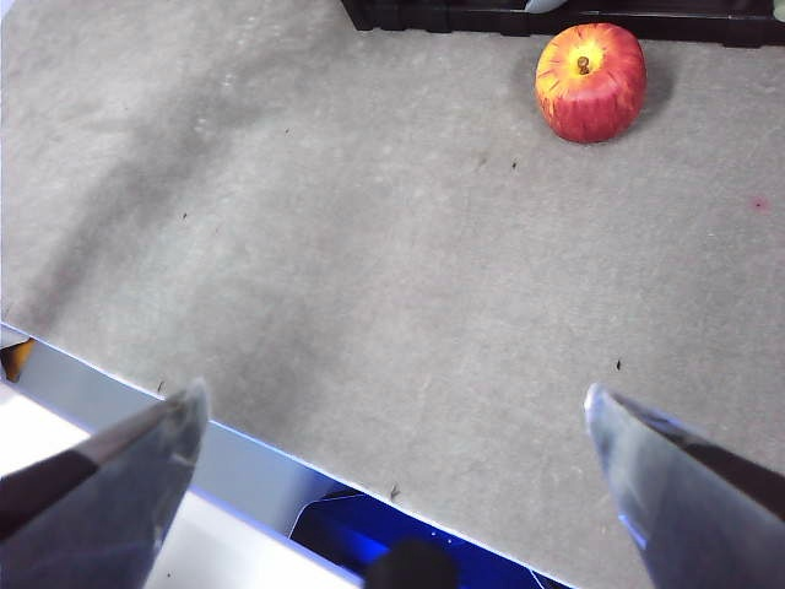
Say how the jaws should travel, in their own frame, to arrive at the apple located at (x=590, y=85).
Right 11.8 cm; up 6.8 cm; forward 25.3 cm
